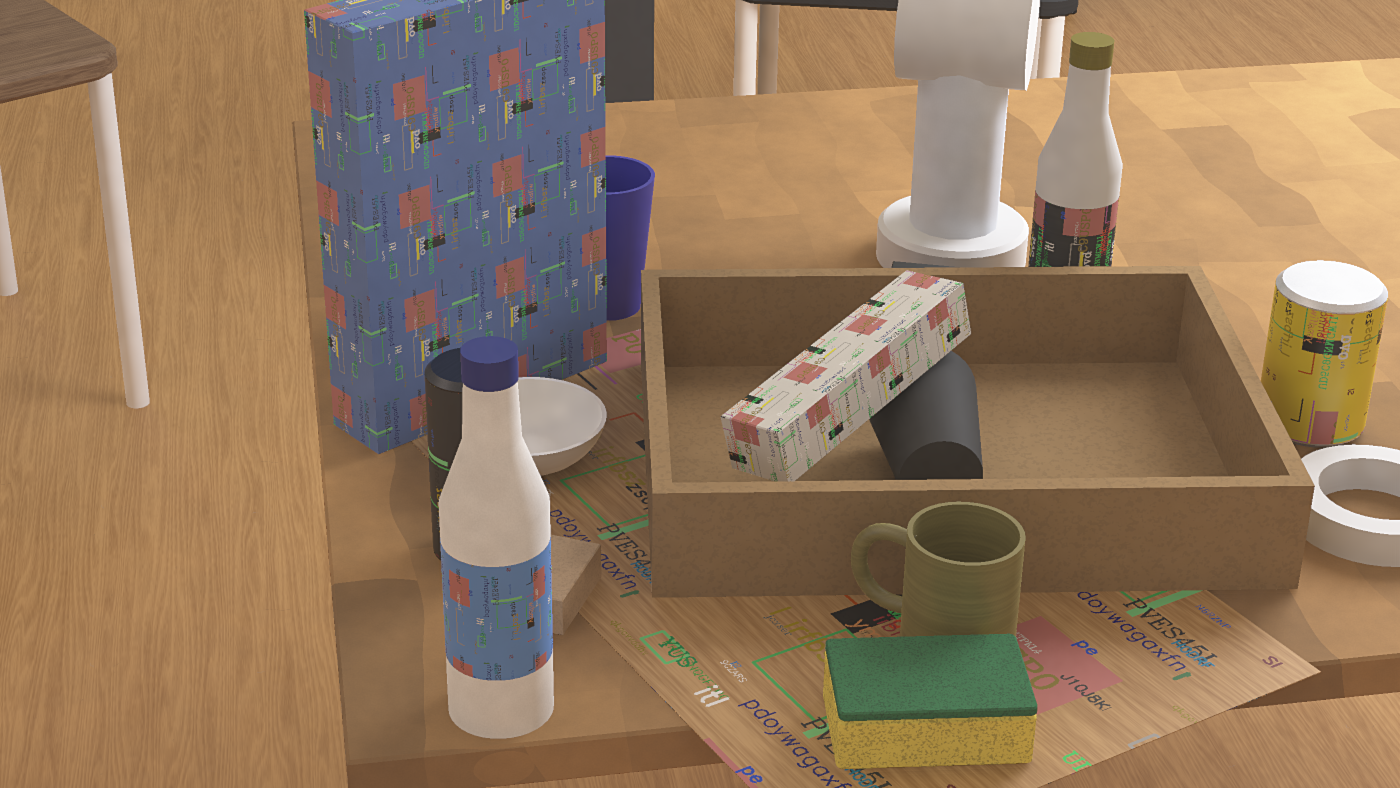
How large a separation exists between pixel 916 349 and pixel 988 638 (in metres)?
0.245

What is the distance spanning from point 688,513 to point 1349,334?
1.565 ft

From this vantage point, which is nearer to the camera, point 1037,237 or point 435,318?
point 435,318

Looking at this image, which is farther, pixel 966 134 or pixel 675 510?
pixel 966 134

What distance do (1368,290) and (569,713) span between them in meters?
0.625

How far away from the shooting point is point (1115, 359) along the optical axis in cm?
169.7

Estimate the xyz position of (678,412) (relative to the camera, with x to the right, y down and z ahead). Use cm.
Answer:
(-1.5, 1.3, 162.7)

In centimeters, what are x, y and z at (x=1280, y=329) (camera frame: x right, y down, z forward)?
(39.1, -4.3, 158.1)

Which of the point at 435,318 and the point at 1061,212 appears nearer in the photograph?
the point at 435,318

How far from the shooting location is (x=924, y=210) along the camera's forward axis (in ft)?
5.920

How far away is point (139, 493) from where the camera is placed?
106.39 inches

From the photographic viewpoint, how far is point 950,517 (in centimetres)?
138.2

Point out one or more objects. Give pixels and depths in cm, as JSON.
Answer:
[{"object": "box", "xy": [846, 377], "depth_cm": 146.1}, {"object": "can", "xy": [1323, 350], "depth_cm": 156.4}]

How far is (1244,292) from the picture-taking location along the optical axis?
1.809 metres

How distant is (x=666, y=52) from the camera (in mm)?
3945

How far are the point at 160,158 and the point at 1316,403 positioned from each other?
2332 mm

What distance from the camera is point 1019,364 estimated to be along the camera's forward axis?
1.695m

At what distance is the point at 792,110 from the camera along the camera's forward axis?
211.5cm
